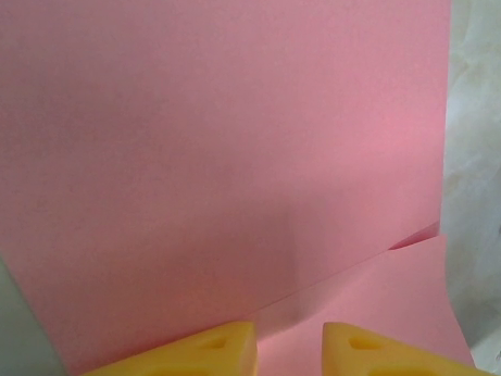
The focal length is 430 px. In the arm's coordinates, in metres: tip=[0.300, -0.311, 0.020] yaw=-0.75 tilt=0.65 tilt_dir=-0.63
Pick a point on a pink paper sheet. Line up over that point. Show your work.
Pink paper sheet: pixel (196, 108)
Where the gripper would land: (277, 331)
Gap right in the picture ≈ -0.016 m
Gap up in the picture ≈ 0.052 m
Picture right, in the arm's axes = (cos(yaw), sin(yaw)) = (cos(-0.75), sin(-0.75)) = (0.732, -0.682)
Picture up, in the arm's axes = (-sin(yaw), cos(yaw)) = (0.682, 0.732)
Move = gap right * picture right + gap up * picture up = -0.016 * (0.732, -0.682) + 0.052 * (0.682, 0.732) = (0.024, 0.049) m
New position = tip + move = (0.300, -0.311) + (0.024, 0.049) = (0.324, -0.262) m
Length of the move = sqrt(0.024^2 + 0.049^2) = 0.055 m
Lined up already (within 0.02 m)? 0.055 >= 0.02, so no
